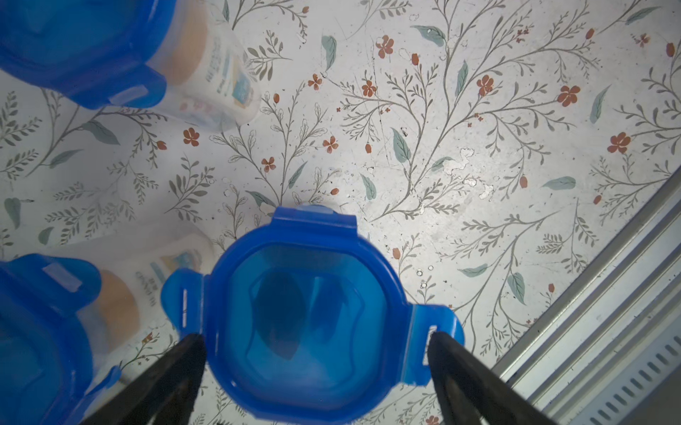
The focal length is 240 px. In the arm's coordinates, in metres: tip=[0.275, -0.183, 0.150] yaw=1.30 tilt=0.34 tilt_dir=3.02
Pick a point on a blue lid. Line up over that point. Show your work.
Blue lid: at (48, 287)
Going straight down, the gripper lands at: (332, 243)
Offset right in the picture ≈ -0.123 m
Offset up in the picture ≈ 0.019 m (measured parallel to the ground, though from here the point appears below the landing spot)
Picture right, in the arm's axes = (cos(yaw), sin(yaw)) = (cos(1.30), sin(1.30)) = (0.267, 0.964)
Picture up, in the arm's axes = (-sin(yaw), cos(yaw)) = (-0.964, 0.267)
Move = offset right × picture right + offset up × picture up = -0.123 × (0.267, 0.964) + 0.019 × (-0.964, 0.267) = (-0.051, -0.113) m
Goal = tip + move = (0.275, -0.183) + (-0.051, -0.113) = (0.224, -0.296) m
Length of the move = √((-0.051)² + (-0.113)²) = 0.124 m
Lined up already (within 0.02 m)? 0.124 ≥ 0.02, so no
